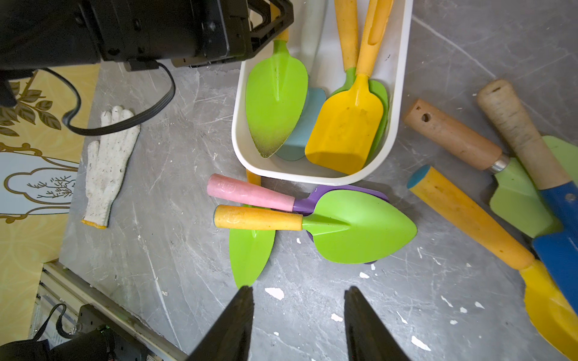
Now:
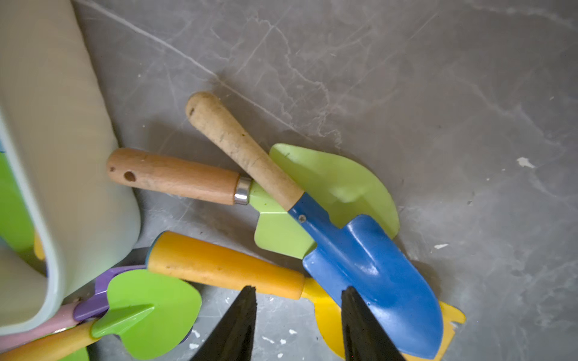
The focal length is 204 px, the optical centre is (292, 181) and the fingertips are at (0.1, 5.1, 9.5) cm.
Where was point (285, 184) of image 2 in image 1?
[558, 165]
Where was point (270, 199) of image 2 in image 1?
[521, 176]
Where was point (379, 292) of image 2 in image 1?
out of view
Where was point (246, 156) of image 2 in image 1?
[530, 132]
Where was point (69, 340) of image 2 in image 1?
[288, 219]
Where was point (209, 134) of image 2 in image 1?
[501, 108]
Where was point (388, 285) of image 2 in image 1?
out of view
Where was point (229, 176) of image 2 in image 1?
[497, 145]
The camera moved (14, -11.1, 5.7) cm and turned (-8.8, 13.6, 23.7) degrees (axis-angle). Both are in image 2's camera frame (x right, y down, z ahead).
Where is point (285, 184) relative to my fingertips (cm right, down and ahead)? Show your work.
In image 1: (558, 165)
Lens distortion: small
Corrected for the turn = (558, 165) rotated by (8.8, -13.6, -23.7) degrees = (440, 60)
Parallax in x = 440 − 285 = 155 px
Pixels from centre = 440 − 292 = 148 px
Depth = (focal length × move right − pixels from centre × move ahead) ÷ parallax = (204 × 14 − 148 × 5.7) ÷ 155 = (2856 − 843.6) ÷ 155 = 2012.4 ÷ 155 = 13.0 cm
Right of the camera = (x − centre x) × depth ÷ focal length = (285 − 292) × 13.0 ÷ 204 = -0.4 cm
Down from the camera = (y − centre y) × depth ÷ focal length = (184 − 181) × 13.0 ÷ 204 = 0.2 cm
From the fingertips = (right, down, depth) − fingertips = (-0.4, 0.2, 13.0) − (0.1, 5.1, 9.5) = (-0.5, -4.9, 3.5) cm
Between the fingers? no
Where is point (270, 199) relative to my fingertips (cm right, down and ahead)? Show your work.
In image 1: (521, 176)
Lens distortion: small
Corrected for the turn = (521, 176) rotated by (8.8, -13.6, -23.7) degrees = (418, 79)
Parallax in x = 418 − 270 = 148 px
Pixels from centre = 418 − 292 = 126 px
Depth = (focal length × move right − pixels from centre × move ahead) ÷ parallax = (204 × 14 − 126 × 5.7) ÷ 148 = (2856 − 718.2) ÷ 148 = 2137.8 ÷ 148 = 14.4 cm
Right of the camera = (x − centre x) × depth ÷ focal length = (270 − 292) × 14.4 ÷ 204 = -1.6 cm
Down from the camera = (y − centre y) × depth ÷ focal length = (199 − 181) × 14.4 ÷ 204 = 1.3 cm
From the fingertips = (right, down, depth) − fingertips = (-1.6, 1.3, 14.4) − (0.1, 5.1, 9.5) = (-1.7, -3.8, 4.9) cm
Between the fingers? no
